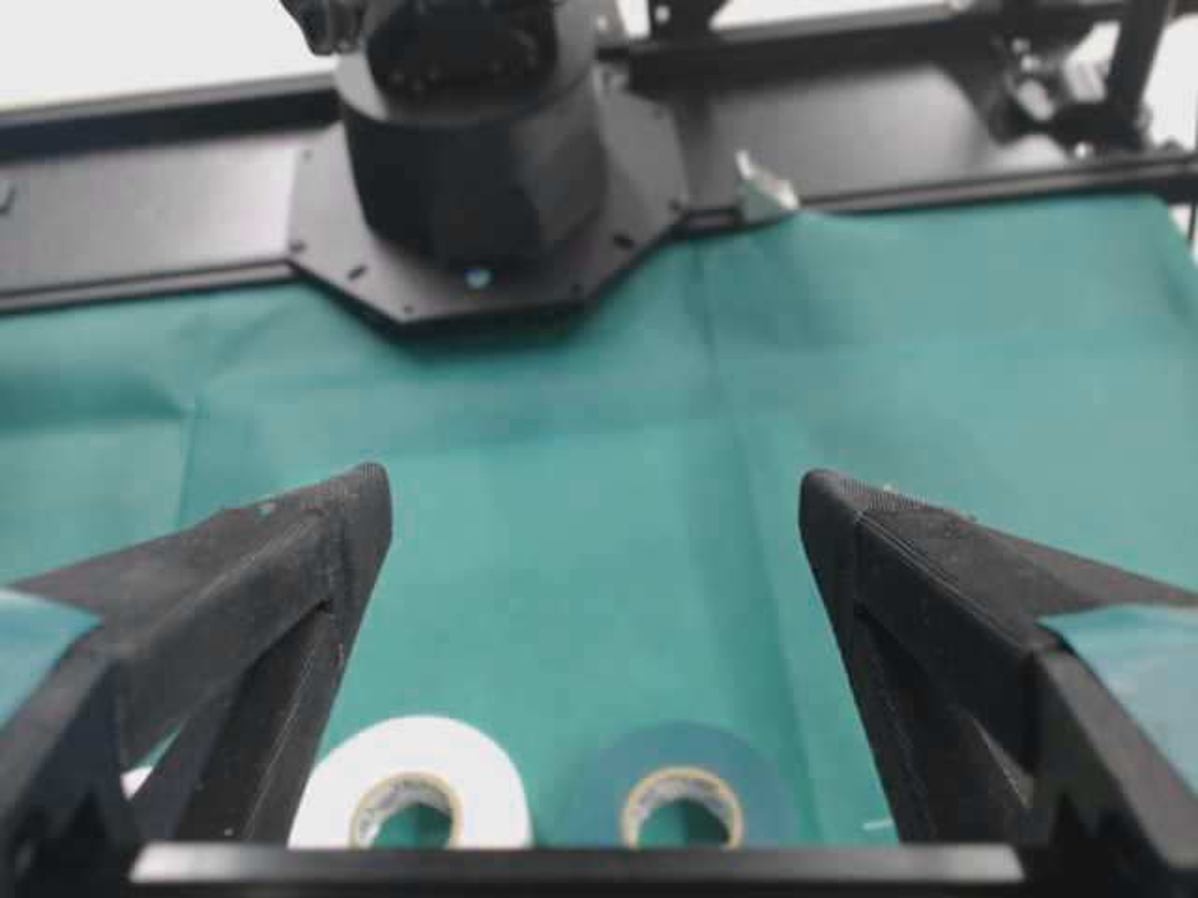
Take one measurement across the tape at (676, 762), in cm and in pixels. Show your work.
Real size ≈ 6.5 cm
Edges: (585, 784), (785, 786)
Size in pixels = sqrt((785 - 585)^2 + (786 - 784)^2) = 200 px
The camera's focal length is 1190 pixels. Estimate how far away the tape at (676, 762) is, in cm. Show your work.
Depth = focal length * real size / size in pixels = 1190 * 6.5 / 200 = 38.7 cm
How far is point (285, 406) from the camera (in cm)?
55.1
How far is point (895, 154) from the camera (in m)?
0.645
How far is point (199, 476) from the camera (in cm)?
52.8
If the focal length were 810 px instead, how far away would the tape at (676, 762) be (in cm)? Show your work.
Depth = focal length * real size / size in pixels = 810 * 6.5 / 200 = 26.3 cm
